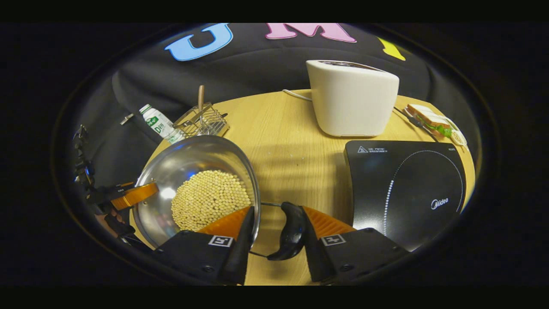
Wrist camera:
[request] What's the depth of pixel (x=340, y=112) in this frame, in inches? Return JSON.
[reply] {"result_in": 6.5}
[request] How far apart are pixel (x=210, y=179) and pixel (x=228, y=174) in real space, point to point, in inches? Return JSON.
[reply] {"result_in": 1.5}
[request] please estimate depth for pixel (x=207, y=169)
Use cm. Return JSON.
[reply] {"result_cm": 21.9}
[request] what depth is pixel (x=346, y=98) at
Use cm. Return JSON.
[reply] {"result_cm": 13.6}
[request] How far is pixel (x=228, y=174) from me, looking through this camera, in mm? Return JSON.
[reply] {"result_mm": 208}
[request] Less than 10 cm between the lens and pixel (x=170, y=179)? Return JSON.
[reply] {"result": false}
